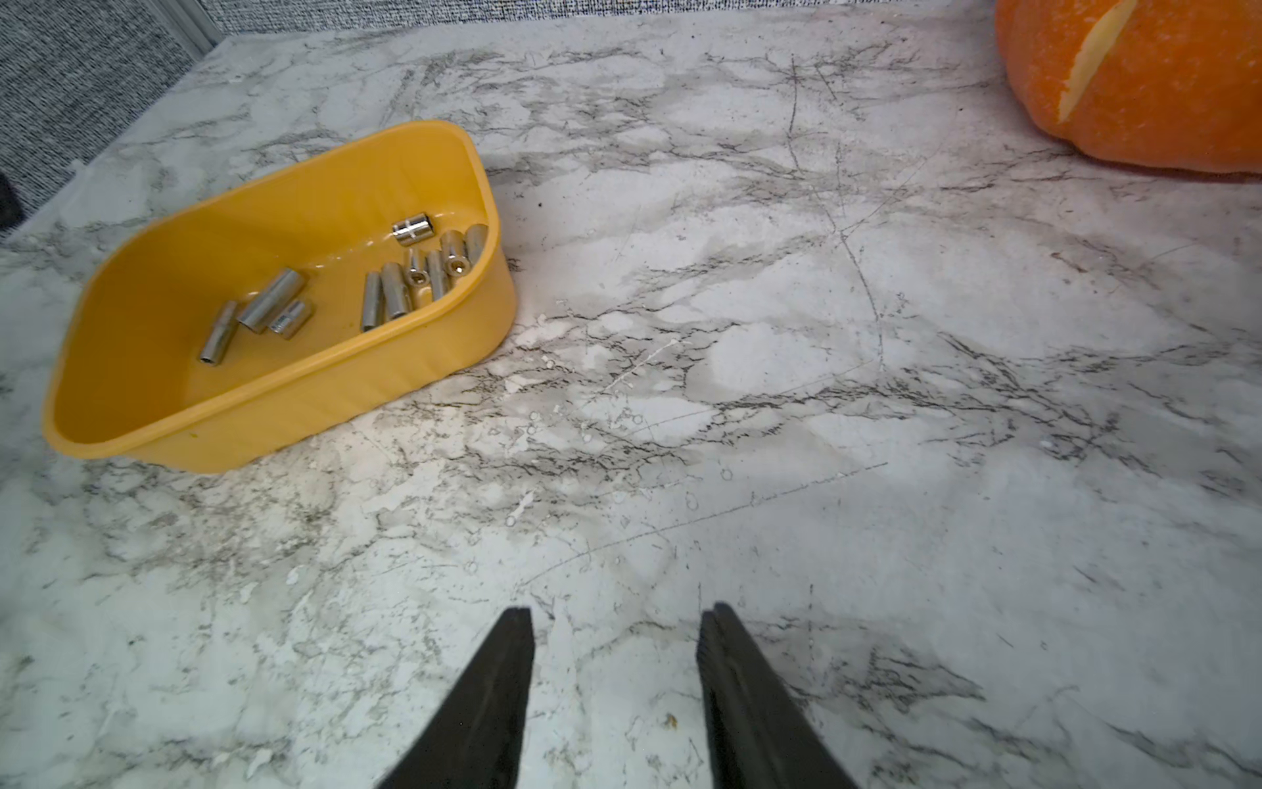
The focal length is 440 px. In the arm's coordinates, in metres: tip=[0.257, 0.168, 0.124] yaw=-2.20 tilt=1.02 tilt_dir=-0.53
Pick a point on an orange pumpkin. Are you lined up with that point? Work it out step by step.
Orange pumpkin: pixel (1137, 77)
Where the gripper would land if it went straight down: (658, 655)
Offset right in the image ≈ 0.248 m
Offset up in the image ≈ 0.222 m
Image right, in the arm's axes = (cos(yaw), sin(yaw)) = (cos(-2.20), sin(-2.20)) = (-0.589, -0.808)
Image up, in the arm's axes = (-sin(yaw), cos(yaw)) = (0.808, -0.589)
Move = offset right * image right + offset up * image up = 0.248 * (-0.589, -0.808) + 0.222 * (0.808, -0.589) = (0.033, -0.331) m
Goal = tip + move = (0.257, 0.168) + (0.033, -0.331) = (0.290, -0.163) m
Distance to move = sqrt(0.033^2 + (-0.331)^2) = 0.333 m
Lined up (within 0.02 m)? 0.333 >= 0.02, so no
